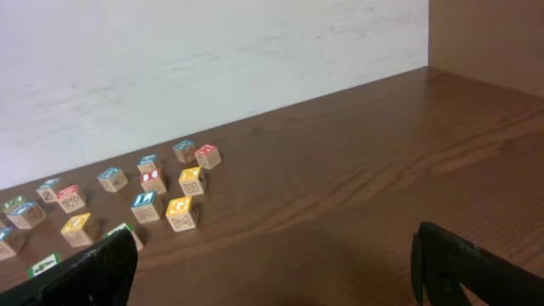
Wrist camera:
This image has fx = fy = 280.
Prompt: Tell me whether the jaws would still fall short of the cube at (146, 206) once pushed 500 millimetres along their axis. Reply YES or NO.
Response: NO

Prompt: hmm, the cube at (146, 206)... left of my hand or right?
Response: left

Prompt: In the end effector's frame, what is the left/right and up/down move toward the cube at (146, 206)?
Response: left: 167 millimetres, down: 150 millimetres

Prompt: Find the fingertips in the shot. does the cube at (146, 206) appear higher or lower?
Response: higher

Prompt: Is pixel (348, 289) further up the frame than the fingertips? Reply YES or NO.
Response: NO

